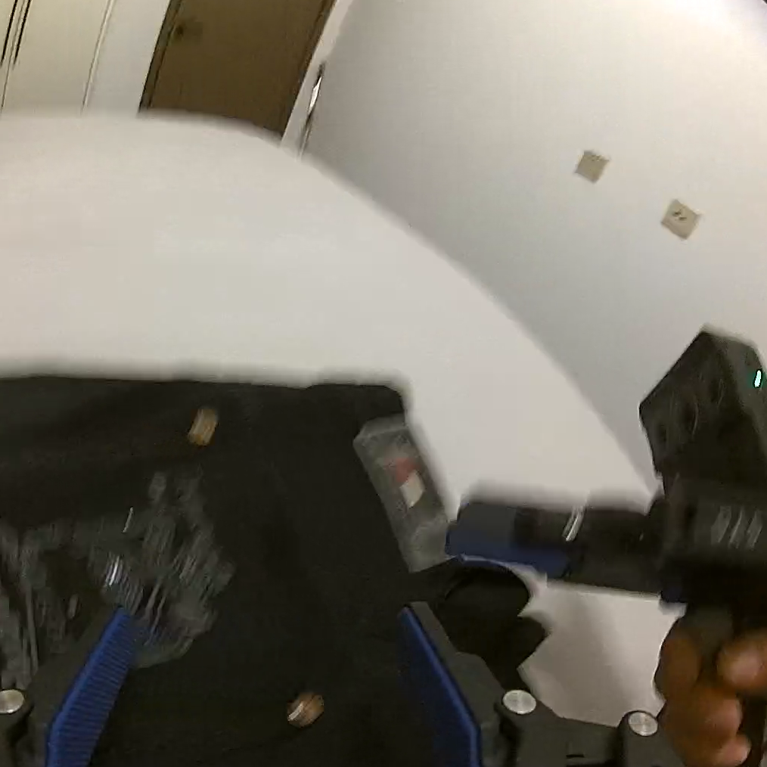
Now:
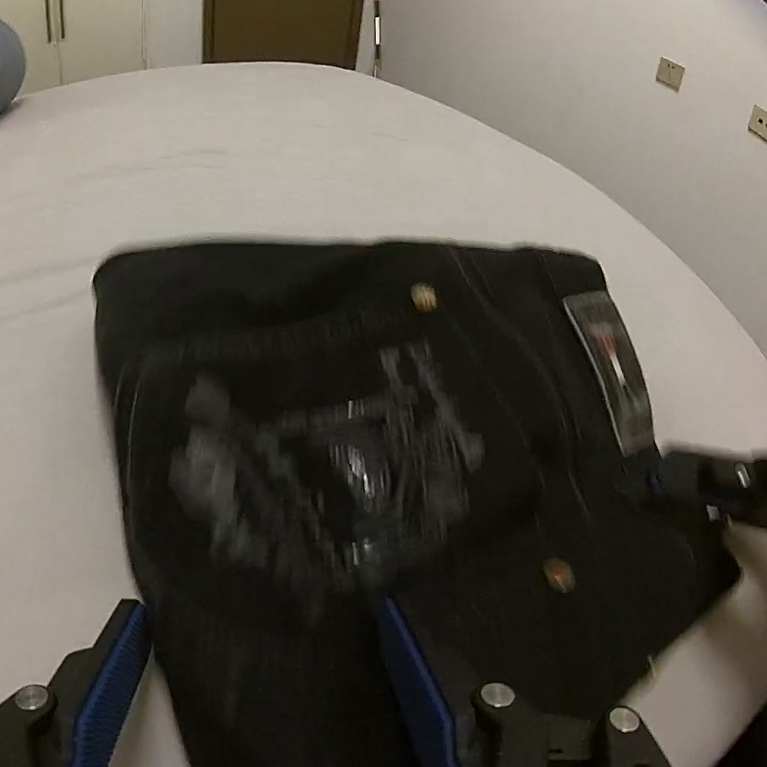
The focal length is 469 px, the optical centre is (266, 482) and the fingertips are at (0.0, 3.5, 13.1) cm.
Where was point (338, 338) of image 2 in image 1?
[113, 464]
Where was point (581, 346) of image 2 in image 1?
[366, 476]
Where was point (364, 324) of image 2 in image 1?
[141, 452]
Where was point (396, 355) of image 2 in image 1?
[166, 480]
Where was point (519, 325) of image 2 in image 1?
[298, 457]
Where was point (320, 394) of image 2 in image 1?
[87, 511]
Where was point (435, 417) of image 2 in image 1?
[193, 538]
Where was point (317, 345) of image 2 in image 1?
[92, 469]
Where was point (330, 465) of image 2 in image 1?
[86, 575]
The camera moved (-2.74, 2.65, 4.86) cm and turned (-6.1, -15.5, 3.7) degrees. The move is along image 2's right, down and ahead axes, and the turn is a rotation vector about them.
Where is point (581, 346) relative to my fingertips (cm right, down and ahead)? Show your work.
Match in image 1: (366, 476)
Lens distortion: too large to triangulate
Depth ≈ 16.0 cm
Right of the camera ≈ 13.4 cm
Down from the camera ≈ -5.7 cm
Offset = (right, down, depth) - fingertips = (13.4, -5.7, 16.0) - (0.0, 3.5, 13.1) = (13.4, -9.2, 2.9) cm
Between the fingers? no
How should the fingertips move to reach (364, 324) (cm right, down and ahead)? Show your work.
Match in image 1: (141, 452)
Lens distortion: too large to triangulate
Depth ≈ 15.6 cm
Right of the camera ≈ 3.5 cm
Down from the camera ≈ -5.6 cm
Offset = (right, down, depth) - fingertips = (3.5, -5.6, 15.6) - (0.0, 3.5, 13.1) = (3.5, -9.1, 2.5) cm
Between the fingers? no
